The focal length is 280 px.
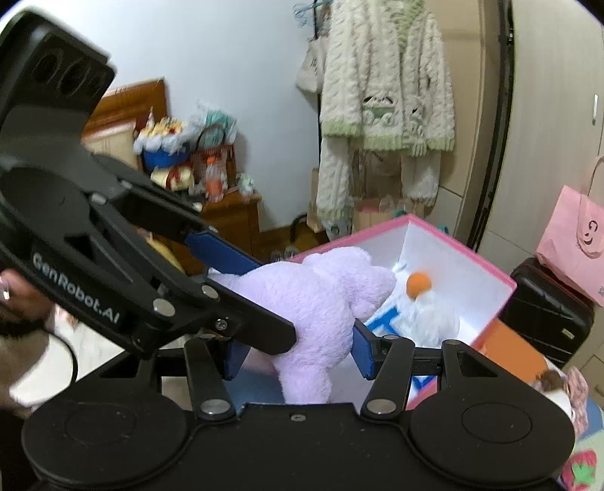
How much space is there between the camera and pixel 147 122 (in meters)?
0.996

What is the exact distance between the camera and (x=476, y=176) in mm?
1014

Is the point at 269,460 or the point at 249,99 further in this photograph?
the point at 249,99

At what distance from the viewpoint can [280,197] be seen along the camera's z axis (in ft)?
5.343

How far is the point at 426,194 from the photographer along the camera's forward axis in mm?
1169

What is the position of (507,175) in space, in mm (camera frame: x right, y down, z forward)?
(752, -311, 764)

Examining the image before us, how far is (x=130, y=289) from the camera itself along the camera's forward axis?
70mm

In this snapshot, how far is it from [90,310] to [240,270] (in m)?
0.116

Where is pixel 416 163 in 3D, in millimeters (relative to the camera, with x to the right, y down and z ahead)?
(524, -434, 1102)

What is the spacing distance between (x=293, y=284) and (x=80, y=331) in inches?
32.70

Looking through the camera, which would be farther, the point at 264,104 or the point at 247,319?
the point at 264,104

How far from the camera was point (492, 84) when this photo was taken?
0.772 m

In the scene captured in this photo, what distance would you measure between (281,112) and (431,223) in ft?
3.153

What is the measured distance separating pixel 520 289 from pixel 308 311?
880 mm

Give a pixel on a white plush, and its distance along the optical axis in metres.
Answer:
(434,314), 0.344 metres

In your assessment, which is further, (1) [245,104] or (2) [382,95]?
(1) [245,104]

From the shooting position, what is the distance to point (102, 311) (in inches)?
2.61

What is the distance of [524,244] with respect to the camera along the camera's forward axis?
30.97 inches
